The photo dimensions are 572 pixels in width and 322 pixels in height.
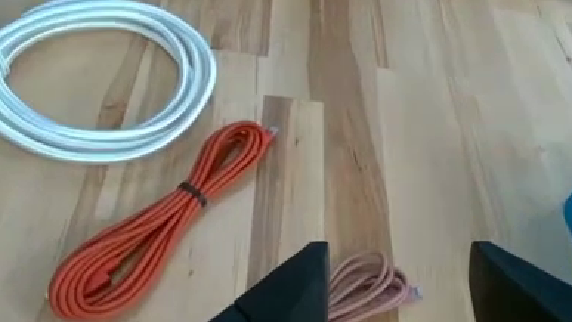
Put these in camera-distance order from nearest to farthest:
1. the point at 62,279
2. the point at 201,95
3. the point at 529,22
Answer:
1. the point at 62,279
2. the point at 201,95
3. the point at 529,22

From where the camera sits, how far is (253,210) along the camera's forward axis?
300 millimetres

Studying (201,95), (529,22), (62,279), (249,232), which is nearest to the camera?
(62,279)

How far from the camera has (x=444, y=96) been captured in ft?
1.261

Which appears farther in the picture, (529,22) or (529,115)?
(529,22)

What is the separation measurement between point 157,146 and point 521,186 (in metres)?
0.256

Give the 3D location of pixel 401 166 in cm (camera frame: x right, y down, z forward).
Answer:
(8.3, 0.4, 33.5)

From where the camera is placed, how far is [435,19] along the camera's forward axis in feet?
1.463

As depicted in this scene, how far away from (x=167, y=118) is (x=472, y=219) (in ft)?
0.695

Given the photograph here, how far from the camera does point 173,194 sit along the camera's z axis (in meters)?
0.287

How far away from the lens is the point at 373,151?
1.116ft

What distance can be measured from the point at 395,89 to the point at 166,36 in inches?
6.95

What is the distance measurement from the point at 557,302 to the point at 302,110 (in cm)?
29.4

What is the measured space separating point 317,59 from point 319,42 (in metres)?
0.023

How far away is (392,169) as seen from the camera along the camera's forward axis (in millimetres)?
332

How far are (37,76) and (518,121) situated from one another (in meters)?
0.357

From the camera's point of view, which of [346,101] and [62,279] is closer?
[62,279]

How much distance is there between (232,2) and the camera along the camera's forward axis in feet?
1.370

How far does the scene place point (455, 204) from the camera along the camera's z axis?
320mm

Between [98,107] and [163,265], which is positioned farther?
[98,107]

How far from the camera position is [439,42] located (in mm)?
427

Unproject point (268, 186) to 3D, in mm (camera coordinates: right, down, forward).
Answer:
(-10, 17, 311)

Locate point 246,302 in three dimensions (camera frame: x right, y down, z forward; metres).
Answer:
(-0.006, 0.022, 0.076)
